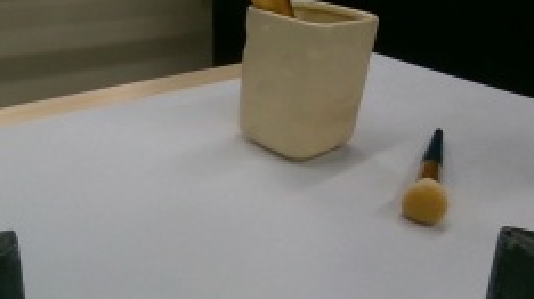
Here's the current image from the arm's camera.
In reality, the cream square cup at x=306, y=51 is 9.8 cm wide.
Looking through the camera, the small brush at x=425, y=197 is about 32.4 cm away.
